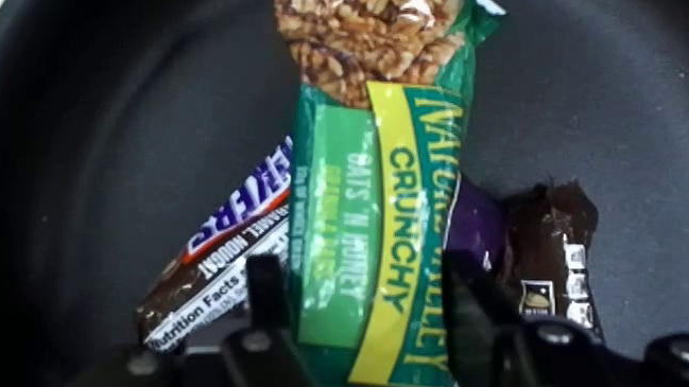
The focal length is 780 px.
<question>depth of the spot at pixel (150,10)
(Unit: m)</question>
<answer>I'd say 0.249m.</answer>
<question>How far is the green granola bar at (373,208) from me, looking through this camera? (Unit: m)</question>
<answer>Approximately 0.162m.</answer>
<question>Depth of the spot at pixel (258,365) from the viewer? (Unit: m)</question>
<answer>It's roughly 0.118m from the lens.</answer>
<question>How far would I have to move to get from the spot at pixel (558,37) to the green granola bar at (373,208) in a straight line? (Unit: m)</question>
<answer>I get 0.148m.</answer>
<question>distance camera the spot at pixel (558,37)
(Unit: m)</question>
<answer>0.282m or so.</answer>
